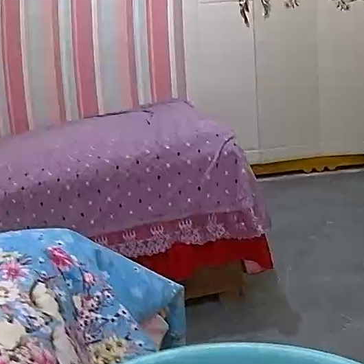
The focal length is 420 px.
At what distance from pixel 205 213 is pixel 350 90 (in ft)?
5.864

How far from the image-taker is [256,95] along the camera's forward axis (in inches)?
94.43

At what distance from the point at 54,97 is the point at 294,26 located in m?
1.642

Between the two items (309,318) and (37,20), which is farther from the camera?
(37,20)

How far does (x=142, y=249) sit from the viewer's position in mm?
1071

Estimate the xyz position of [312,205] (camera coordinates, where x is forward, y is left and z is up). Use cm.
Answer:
(193.9, -61.6, -10.3)

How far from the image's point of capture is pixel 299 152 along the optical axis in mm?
2501

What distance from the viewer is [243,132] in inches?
96.26

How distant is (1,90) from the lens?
2822 mm

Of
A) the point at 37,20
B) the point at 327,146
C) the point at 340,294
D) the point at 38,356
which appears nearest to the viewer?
the point at 38,356

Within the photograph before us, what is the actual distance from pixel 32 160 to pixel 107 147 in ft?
0.789

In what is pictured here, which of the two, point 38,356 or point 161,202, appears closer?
point 38,356

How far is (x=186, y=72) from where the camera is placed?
2.331 metres

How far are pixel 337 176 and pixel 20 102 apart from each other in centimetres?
220.3

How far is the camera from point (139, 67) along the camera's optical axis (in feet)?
9.500

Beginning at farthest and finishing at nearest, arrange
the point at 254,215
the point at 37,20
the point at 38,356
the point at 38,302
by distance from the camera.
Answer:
1. the point at 37,20
2. the point at 254,215
3. the point at 38,302
4. the point at 38,356

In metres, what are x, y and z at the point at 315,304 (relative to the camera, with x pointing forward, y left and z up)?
(1.122, -0.376, -0.347)

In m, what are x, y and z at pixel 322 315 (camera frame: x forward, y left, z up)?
(1.064, -0.378, -0.362)

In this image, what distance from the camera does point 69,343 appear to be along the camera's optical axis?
0.341 meters

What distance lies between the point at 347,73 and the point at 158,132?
1.637 metres

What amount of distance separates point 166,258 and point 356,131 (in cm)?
185.6

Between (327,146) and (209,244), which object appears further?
(327,146)

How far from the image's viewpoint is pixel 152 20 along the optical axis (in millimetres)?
2825
